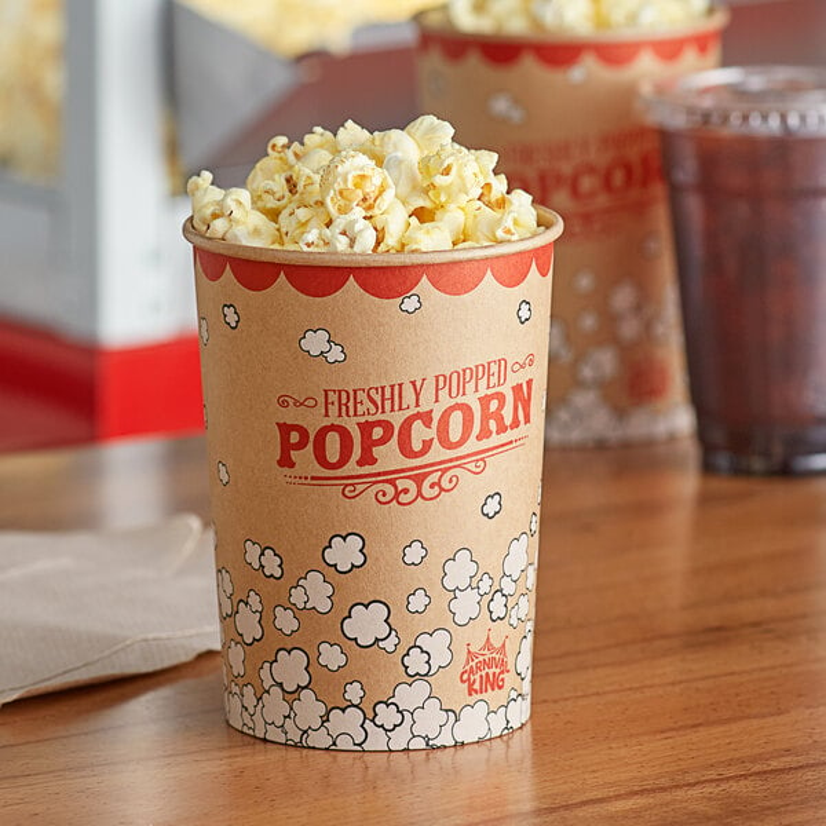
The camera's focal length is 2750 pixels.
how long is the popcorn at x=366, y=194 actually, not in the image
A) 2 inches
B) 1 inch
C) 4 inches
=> C)
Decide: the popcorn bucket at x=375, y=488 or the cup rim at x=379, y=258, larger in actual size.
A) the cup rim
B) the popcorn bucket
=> B)
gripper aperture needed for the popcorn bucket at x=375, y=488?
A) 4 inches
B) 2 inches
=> A)
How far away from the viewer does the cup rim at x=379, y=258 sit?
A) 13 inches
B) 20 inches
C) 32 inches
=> C)
